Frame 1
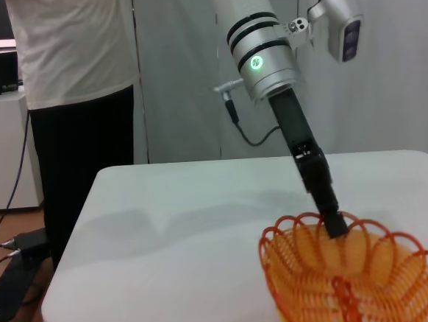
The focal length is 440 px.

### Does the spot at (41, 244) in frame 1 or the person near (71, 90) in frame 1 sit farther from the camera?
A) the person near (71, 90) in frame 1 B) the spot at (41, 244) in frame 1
B

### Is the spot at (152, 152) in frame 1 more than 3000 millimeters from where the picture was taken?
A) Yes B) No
B

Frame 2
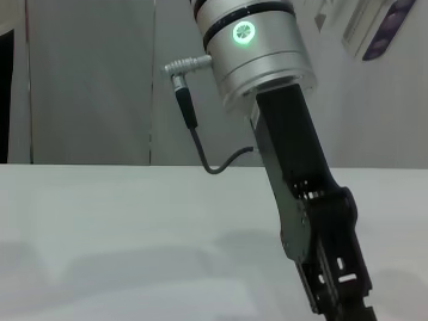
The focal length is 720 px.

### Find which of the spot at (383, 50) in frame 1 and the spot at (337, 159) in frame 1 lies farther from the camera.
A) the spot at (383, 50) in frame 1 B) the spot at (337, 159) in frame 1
A

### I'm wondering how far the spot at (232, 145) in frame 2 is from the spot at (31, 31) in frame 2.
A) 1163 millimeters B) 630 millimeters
B

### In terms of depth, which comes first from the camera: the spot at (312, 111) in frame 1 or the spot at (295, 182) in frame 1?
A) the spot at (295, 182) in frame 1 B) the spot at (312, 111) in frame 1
A

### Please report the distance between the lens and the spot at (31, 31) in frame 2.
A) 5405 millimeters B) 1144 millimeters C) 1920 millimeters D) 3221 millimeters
C

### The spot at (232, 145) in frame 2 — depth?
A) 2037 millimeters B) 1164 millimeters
A

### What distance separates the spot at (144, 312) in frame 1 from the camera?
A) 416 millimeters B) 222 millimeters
A

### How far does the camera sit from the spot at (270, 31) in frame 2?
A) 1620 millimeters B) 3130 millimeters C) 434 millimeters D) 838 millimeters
C

